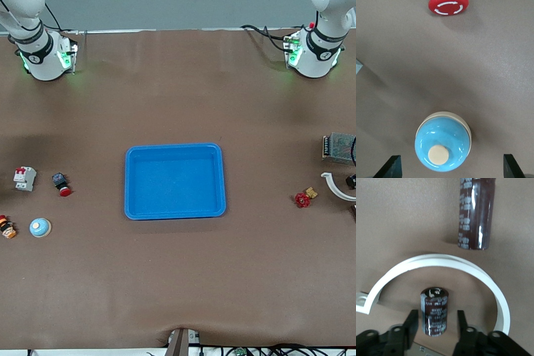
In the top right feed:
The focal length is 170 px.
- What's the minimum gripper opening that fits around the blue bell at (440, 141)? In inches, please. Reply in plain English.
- It's about 2.3in across.
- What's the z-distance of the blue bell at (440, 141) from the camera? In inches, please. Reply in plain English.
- Close to 6.6in.
